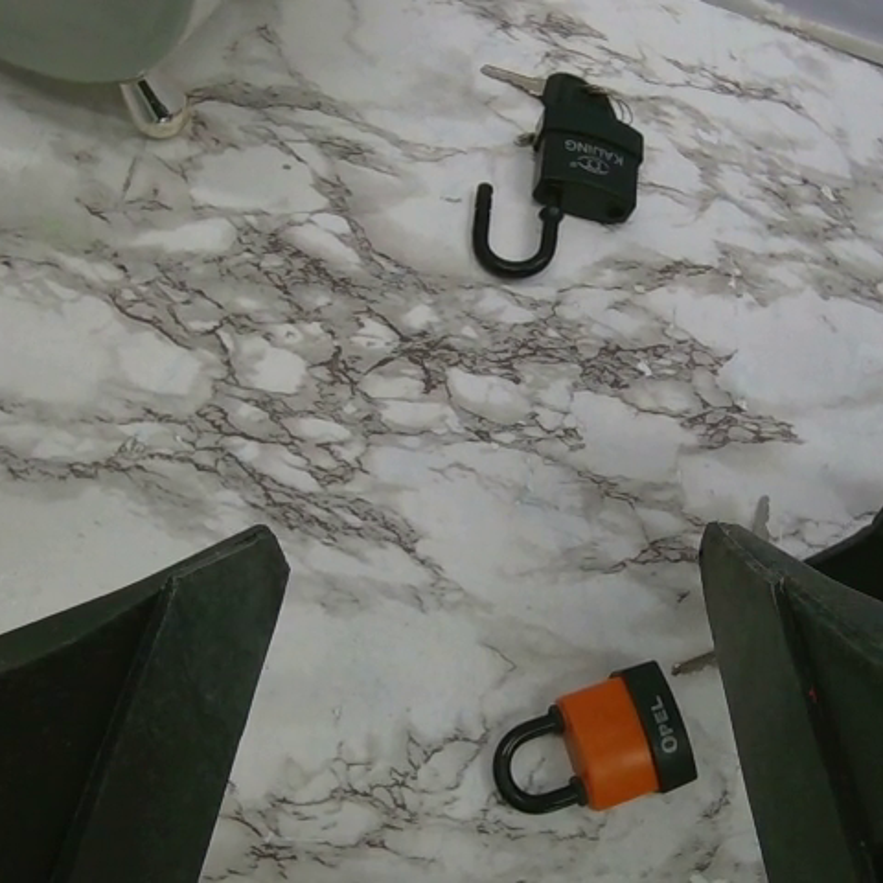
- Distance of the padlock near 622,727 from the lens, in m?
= 0.264
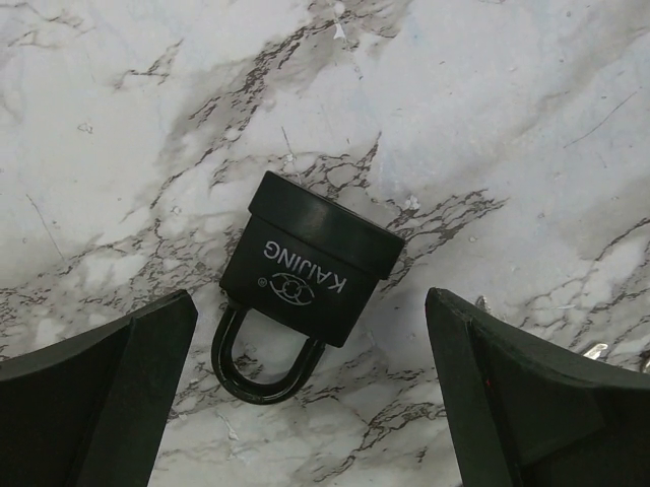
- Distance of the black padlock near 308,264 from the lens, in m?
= 0.140
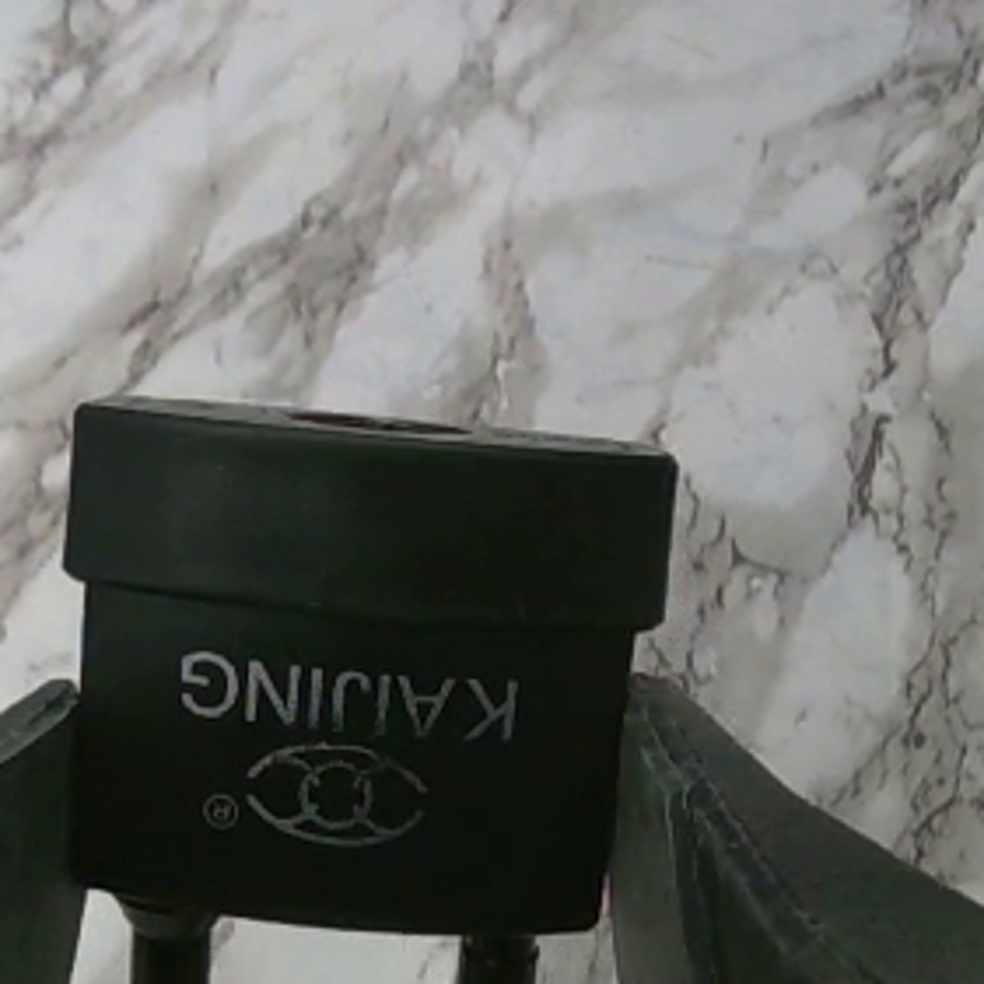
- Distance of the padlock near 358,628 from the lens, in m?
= 0.123
